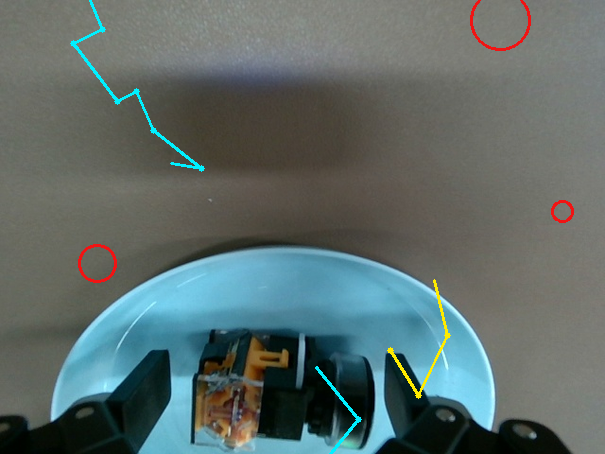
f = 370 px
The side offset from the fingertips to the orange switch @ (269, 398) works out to 0.2cm left.
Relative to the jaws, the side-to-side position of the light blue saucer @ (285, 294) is 0.3cm right.
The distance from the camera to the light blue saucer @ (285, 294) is 14.9cm.
